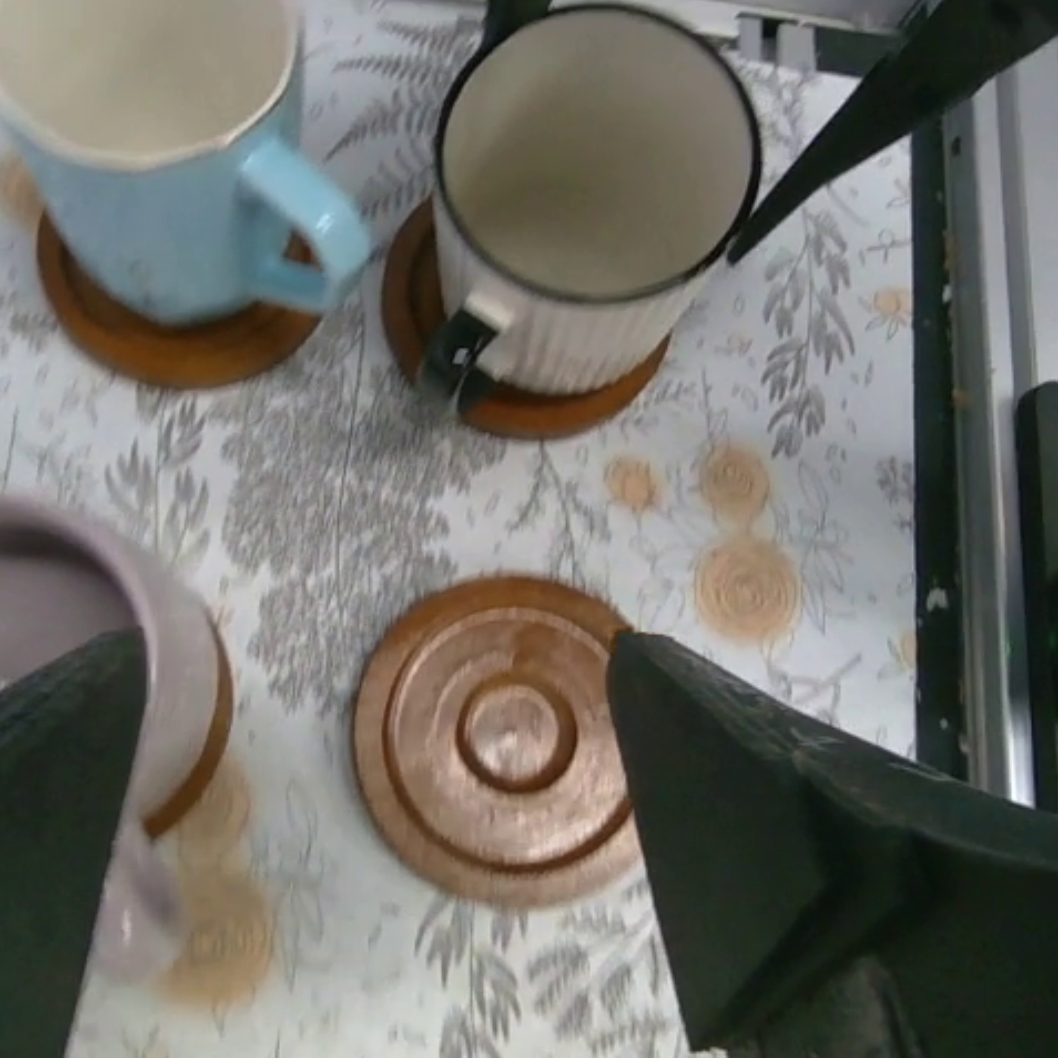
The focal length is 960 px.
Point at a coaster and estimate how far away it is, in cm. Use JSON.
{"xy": [486, 757], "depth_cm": 31.8}
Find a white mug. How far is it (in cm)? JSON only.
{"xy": [597, 125], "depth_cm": 28.3}
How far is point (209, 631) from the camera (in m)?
0.30
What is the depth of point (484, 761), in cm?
31.7
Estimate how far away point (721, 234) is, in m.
0.26
